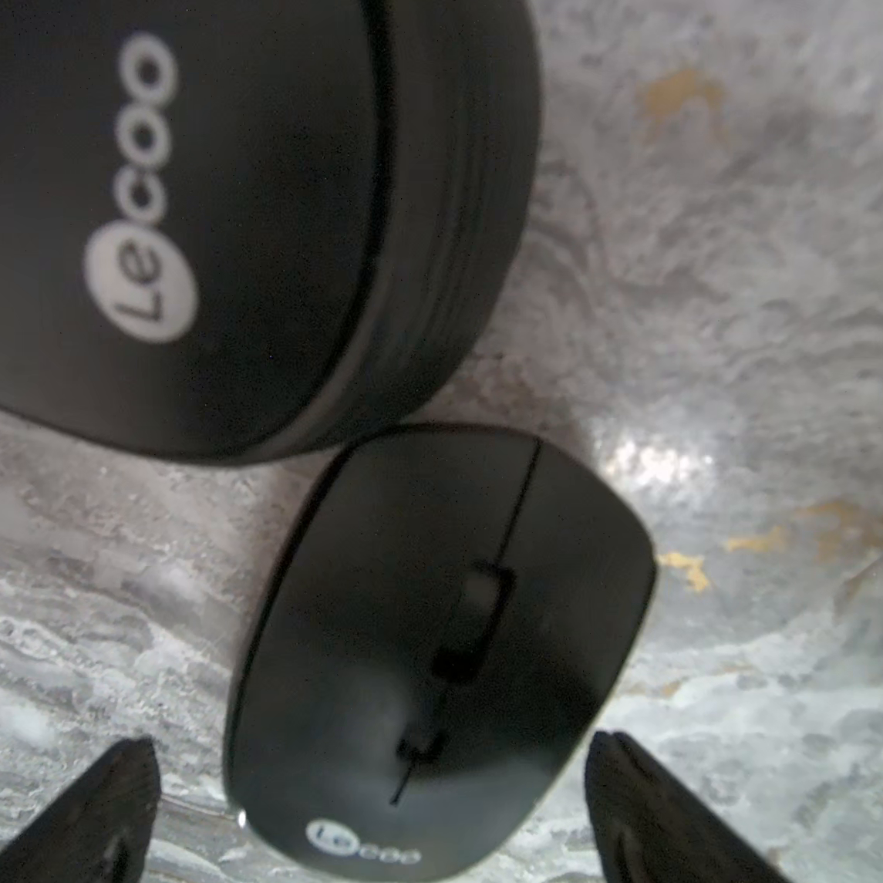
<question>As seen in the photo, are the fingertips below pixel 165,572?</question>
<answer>Yes.</answer>
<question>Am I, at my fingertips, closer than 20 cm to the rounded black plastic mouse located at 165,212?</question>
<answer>Yes.</answer>
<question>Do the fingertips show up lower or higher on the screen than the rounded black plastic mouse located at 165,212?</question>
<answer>Lower.</answer>
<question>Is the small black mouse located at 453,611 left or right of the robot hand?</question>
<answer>Right.</answer>
